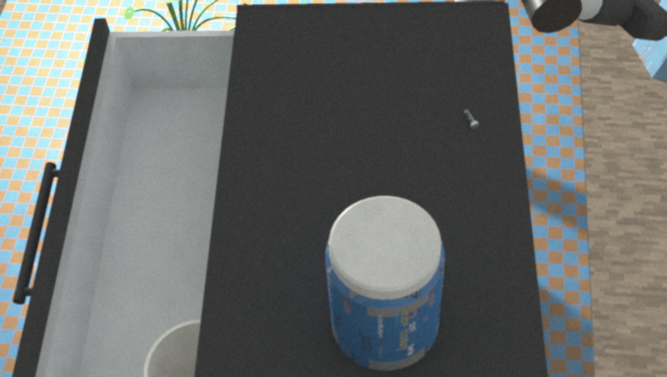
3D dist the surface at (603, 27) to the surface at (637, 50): 138.4 cm
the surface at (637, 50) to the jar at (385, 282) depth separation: 70.0 cm
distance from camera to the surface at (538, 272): 130.6 cm
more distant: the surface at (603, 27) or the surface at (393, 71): the surface at (603, 27)
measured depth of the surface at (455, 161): 86.4 cm
